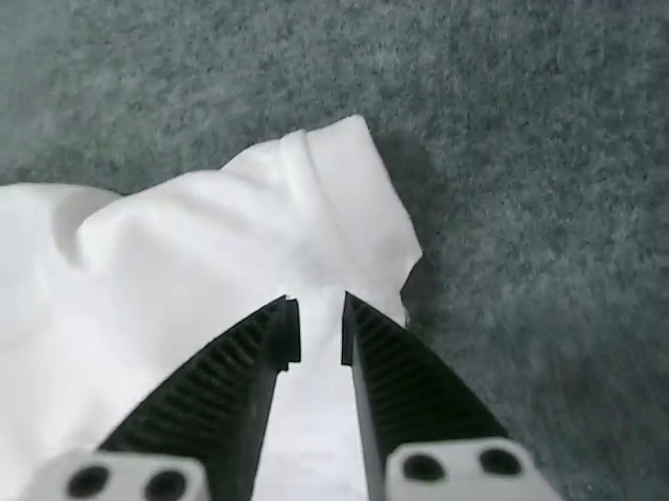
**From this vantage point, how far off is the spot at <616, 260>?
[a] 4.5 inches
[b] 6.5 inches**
b

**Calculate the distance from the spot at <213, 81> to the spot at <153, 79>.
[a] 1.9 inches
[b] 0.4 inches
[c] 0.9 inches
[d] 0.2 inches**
c

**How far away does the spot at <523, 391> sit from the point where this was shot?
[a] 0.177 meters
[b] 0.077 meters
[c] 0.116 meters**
a

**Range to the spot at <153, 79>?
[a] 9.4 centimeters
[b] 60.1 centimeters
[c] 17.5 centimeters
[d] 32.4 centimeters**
c

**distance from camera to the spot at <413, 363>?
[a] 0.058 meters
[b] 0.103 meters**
b

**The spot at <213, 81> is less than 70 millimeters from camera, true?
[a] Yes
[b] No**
b

